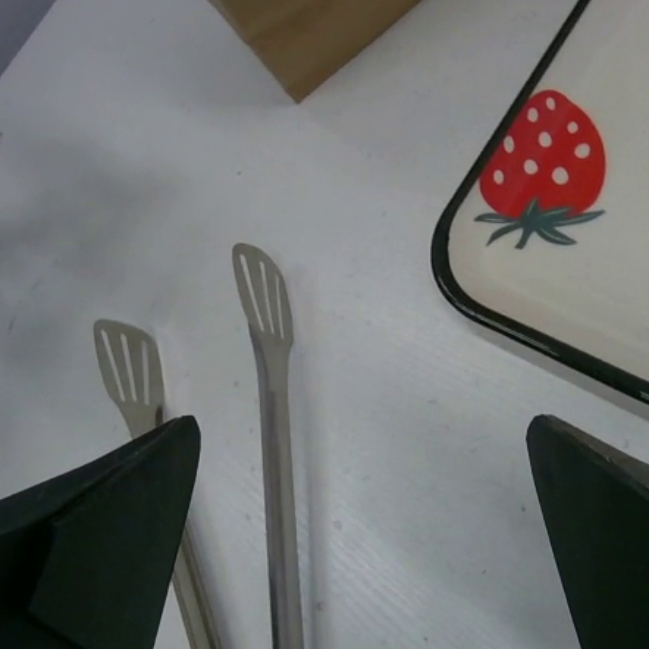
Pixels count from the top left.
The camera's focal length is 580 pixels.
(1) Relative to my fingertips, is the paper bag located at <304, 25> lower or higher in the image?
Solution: In the image, the paper bag located at <304, 25> appears higher than the fingertips.
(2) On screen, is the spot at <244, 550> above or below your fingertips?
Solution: The spot at <244, 550> appears below the fingertips in the photo.
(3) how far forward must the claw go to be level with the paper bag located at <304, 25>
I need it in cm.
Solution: The approach-axis offset between the TCP and the paper bag located at <304, 25> is 27.5 centimeters.
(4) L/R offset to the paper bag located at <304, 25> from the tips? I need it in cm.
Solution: The lateral move that lines the hand up with the paper bag located at <304, 25> is 3.6 centimeters left.
